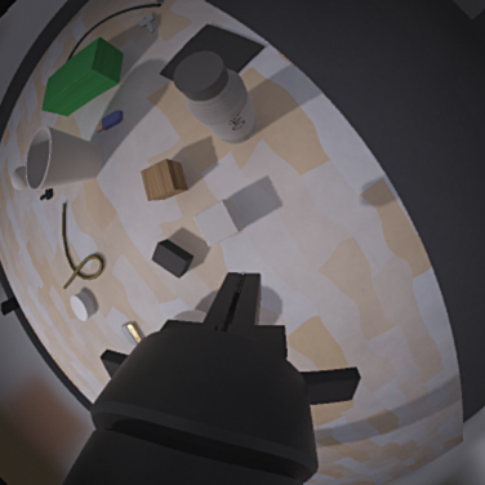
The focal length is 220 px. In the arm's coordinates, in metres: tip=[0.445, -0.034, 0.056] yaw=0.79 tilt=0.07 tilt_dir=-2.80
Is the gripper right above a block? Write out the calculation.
Block: pixel (219, 222)
Going straight down, the gripper lands at: (259, 252)
Gap right in the picture: about -0.030 m
Gap up in the picture: about 0.033 m
Picture right, in the arm's axes = (cos(yaw), sin(yaw)) = (cos(0.79), sin(0.79)) = (0.704, 0.710)
Picture up, in the arm's axes = (-sin(yaw), cos(yaw)) = (-0.710, 0.704)
Move = gap right * picture right + gap up * picture up = -0.030 * (0.704, 0.710) + 0.033 * (-0.710, 0.704) = (-0.045, 0.002) m
New position = tip + move = (0.445, -0.034) + (-0.045, 0.002) = (0.400, -0.032) m
Length of the move = sqrt((-0.045)^2 + 0.002^2) = 0.045 m
Lined up (within 0.02 m)? 0.045 >= 0.02, so no
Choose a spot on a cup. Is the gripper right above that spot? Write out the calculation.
Cup: pixel (63, 159)
Going straight down, the gripper lands at: (259, 252)
Gap right in the picture: about -0.191 m
Gap up in the picture: about 0.110 m
Picture right, in the arm's axes = (cos(yaw), sin(yaw)) = (cos(0.79), sin(0.79)) = (0.704, 0.710)
Picture up, in the arm's axes = (-sin(yaw), cos(yaw)) = (-0.710, 0.704)
Move = gap right * picture right + gap up * picture up = -0.191 * (0.704, 0.710) + 0.110 * (-0.710, 0.704) = (-0.213, -0.058) m
New position = tip + move = (0.445, -0.034) + (-0.213, -0.058) = (0.232, -0.092) m
Length of the move = sqrt((-0.213)^2 + (-0.058)^2) = 0.221 m
Lined up (within 0.02 m)? 0.221 >= 0.02, so no
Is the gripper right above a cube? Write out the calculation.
Cube: pixel (164, 179)
Going straight down, the gripper lands at: (259, 252)
Gap right in the picture: about -0.082 m
Gap up in the picture: about 0.073 m
Picture right, in the arm's axes = (cos(yaw), sin(yaw)) = (cos(0.79), sin(0.79)) = (0.704, 0.710)
Picture up, in the arm's axes = (-sin(yaw), cos(yaw)) = (-0.710, 0.704)
Move = gap right * picture right + gap up * picture up = -0.082 * (0.704, 0.710) + 0.073 * (-0.710, 0.704) = (-0.110, -0.007) m
New position = tip + move = (0.445, -0.034) + (-0.110, -0.007) = (0.335, -0.041) m
Length of the move = sqrt((-0.110)^2 + (-0.007)^2) = 0.110 m
Lined up (within 0.02 m)? 0.110 >= 0.02, so no
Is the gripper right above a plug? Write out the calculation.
Plug: pixel (130, 333)
Going straight down, the gripper lands at: (259, 252)
Gap right in the picture: about -0.186 m
Gap up in the picture: about -0.121 m
Picture right, in the arm's axes = (cos(yaw), sin(yaw)) = (cos(0.79), sin(0.79)) = (0.704, 0.710)
Picture up, in the arm's axes = (-sin(yaw), cos(yaw)) = (-0.710, 0.704)
Move = gap right * picture right + gap up * picture up = -0.186 * (0.704, 0.710) + (-0.121) * (-0.710, 0.704) = (-0.045, -0.217) m
New position = tip + move = (0.445, -0.034) + (-0.045, -0.217) = (0.400, -0.251) m
Length of the move = sqrt((-0.045)^2 + (-0.217)^2) = 0.222 m
Lined up (within 0.02 m)? 0.222 >= 0.02, so no
